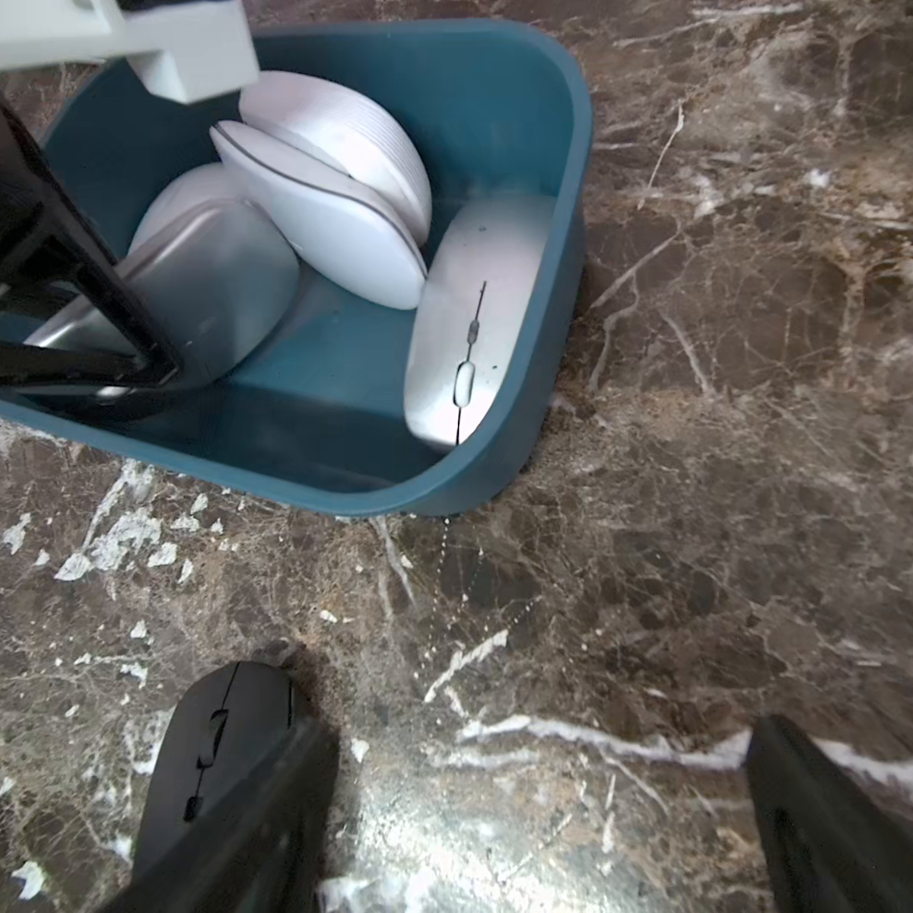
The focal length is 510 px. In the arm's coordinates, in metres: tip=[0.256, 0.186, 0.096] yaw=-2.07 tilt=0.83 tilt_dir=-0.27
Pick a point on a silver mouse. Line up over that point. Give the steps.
Silver mouse: at (220, 291)
Going straight down, the gripper lands at: (596, 707)
Offset right in the image ≈ -0.141 m
Offset up in the image ≈ 0.143 m
Image right, in the arm's axes = (cos(yaw), sin(yaw)) = (cos(-2.07), sin(-2.07)) = (-0.479, -0.878)
Image up, in the arm's axes = (-sin(yaw), cos(yaw)) = (0.878, -0.479)
Move = offset right × image right + offset up × image up = -0.141 × (-0.479, -0.878) + 0.143 × (0.878, -0.479) = (0.193, 0.055) m
Goal = tip + move = (0.256, 0.186) + (0.193, 0.055) = (0.449, 0.241) m
Length of the move = √(0.193² + 0.055²) = 0.201 m
Lined up before the move (within 0.02 m)? 0.201 ≥ 0.02, so no
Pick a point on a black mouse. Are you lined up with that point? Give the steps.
Black mouse: at (220, 743)
Going straight down, the gripper lands at: (596, 707)
Offset right in the image ≈ -0.127 m
Offset up in the image ≈ -0.012 m
Image right, in the arm's axes = (cos(yaw), sin(yaw)) = (cos(-2.07), sin(-2.07)) = (-0.479, -0.878)
Image up, in the arm's axes = (-sin(yaw), cos(yaw)) = (0.878, -0.479)
Move = offset right × image right + offset up × image up = -0.127 × (-0.479, -0.878) + (-0.012) × (0.878, -0.479) = (0.050, 0.117) m
Goal = tip + move = (0.256, 0.186) + (0.050, 0.117) = (0.306, 0.303) m
Length of the move = √(0.050² + 0.117²) = 0.127 m
Lined up (within 0.02 m)? 0.127 ≥ 0.02, so no
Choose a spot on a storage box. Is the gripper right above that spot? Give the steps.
Storage box: at (520, 112)
Going straight down, the gripper lands at: (596, 707)
Offset right in the image ≈ -0.016 m
Offset up in the image ≈ 0.197 m
Image right, in the arm's axes = (cos(yaw), sin(yaw)) = (cos(-2.07), sin(-2.07)) = (-0.479, -0.878)
Image up, in the arm's axes = (-sin(yaw), cos(yaw)) = (0.878, -0.479)
Move = offset right × image right + offset up × image up = -0.016 × (-0.479, -0.878) + 0.197 × (0.878, -0.479) = (0.181, -0.080) m
Goal = tip + move = (0.256, 0.186) + (0.181, -0.080) = (0.437, 0.106) m
Length of the move = √(0.181² + (-0.080)²) = 0.198 m
Lined up (within 0.02 m)? 0.198 ≥ 0.02, so no
